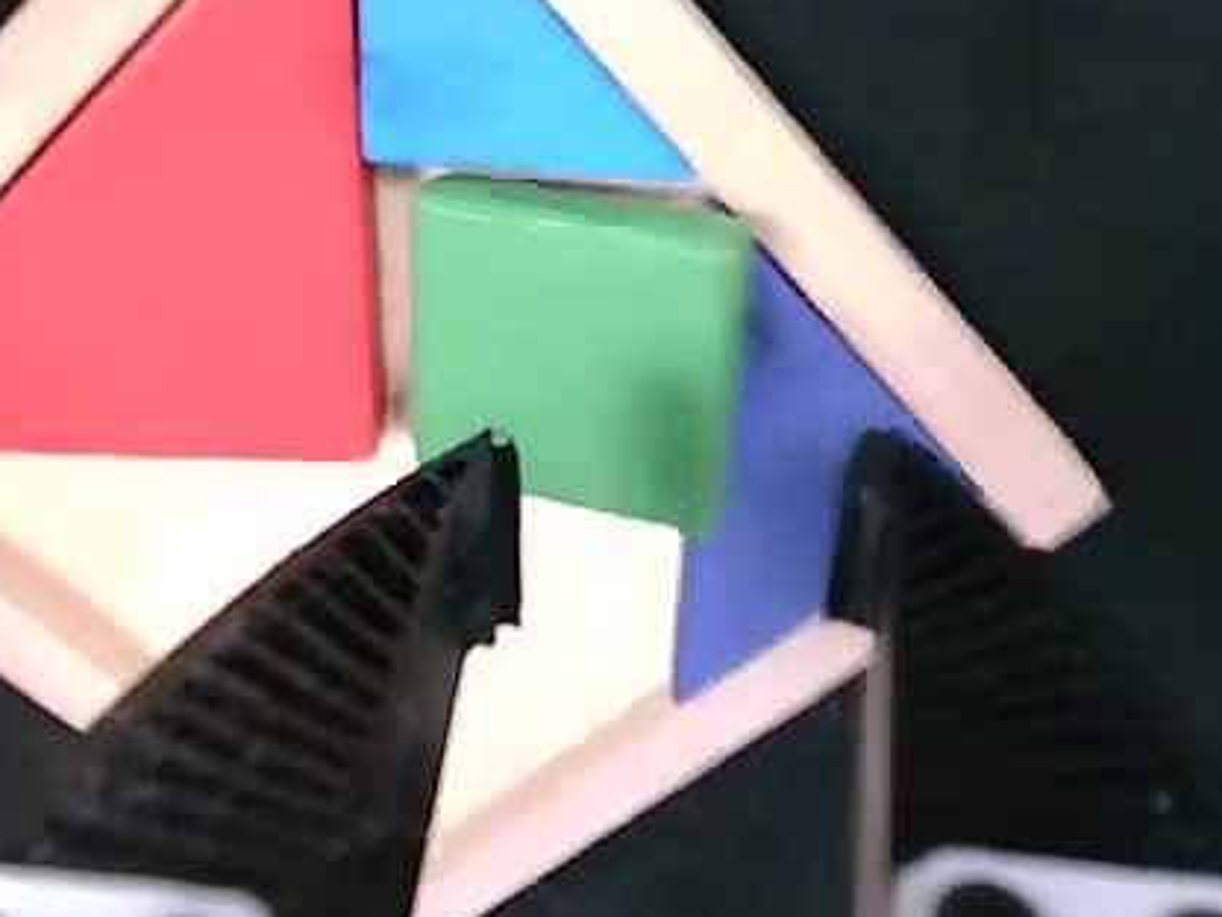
Q: Does a 80mm opening suffice to grasp the green square at (577, 313) across its width?
A: yes
Q: At what distance from the camera does the light blue triangle at (477, 77) appear?
A: The depth is 140mm.
